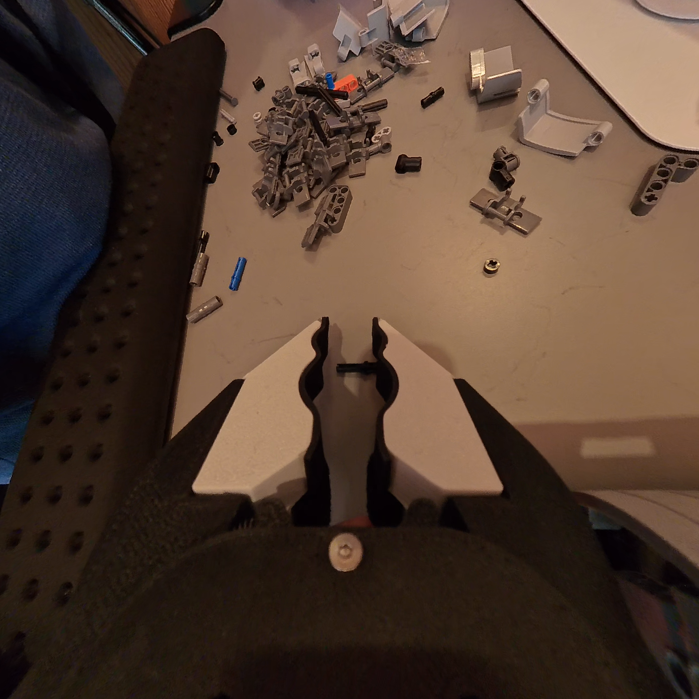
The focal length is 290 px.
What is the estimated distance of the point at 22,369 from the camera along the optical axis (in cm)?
20.7

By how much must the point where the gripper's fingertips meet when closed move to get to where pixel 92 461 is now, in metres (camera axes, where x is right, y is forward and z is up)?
(-0.142, 0.009, -0.077)

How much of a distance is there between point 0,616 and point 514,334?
29.3 cm

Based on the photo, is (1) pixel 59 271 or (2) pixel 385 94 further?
(2) pixel 385 94

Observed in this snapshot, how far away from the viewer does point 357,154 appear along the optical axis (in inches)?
7.92

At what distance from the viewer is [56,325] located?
0.677 ft

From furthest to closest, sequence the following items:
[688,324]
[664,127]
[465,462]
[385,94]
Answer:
1. [385,94]
2. [664,127]
3. [688,324]
4. [465,462]

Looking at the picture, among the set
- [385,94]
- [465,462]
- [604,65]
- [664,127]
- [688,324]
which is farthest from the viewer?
[385,94]

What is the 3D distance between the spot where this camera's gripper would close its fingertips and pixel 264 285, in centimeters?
7.6

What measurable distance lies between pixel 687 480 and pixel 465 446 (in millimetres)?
111

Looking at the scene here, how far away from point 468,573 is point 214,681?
38 mm

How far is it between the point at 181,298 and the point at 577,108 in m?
0.27

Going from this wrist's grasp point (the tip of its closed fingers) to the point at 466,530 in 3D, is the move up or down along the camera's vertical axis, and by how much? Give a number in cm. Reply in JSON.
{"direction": "down", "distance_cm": 5.0}

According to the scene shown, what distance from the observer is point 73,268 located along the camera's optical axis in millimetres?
208

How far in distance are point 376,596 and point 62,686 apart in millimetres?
42

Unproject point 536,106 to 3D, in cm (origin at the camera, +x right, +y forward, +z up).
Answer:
(10.7, 16.8, 13.9)

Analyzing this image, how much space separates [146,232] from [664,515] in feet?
0.93

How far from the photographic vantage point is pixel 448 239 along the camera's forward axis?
6.71 inches

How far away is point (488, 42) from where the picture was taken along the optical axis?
0.21 metres

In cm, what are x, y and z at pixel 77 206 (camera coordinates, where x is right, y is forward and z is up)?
(-18.3, 19.8, 9.6)

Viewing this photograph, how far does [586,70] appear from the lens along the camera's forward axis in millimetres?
176

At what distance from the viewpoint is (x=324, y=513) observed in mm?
142

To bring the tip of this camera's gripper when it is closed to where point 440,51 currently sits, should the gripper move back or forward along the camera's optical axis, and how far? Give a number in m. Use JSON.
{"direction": "forward", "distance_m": 0.066}

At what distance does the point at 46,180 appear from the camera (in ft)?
0.59

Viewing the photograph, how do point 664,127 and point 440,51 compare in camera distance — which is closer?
point 664,127

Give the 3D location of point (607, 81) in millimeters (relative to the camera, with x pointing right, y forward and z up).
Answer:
(149, 170, 156)

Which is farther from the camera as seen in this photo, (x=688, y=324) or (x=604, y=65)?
(x=604, y=65)
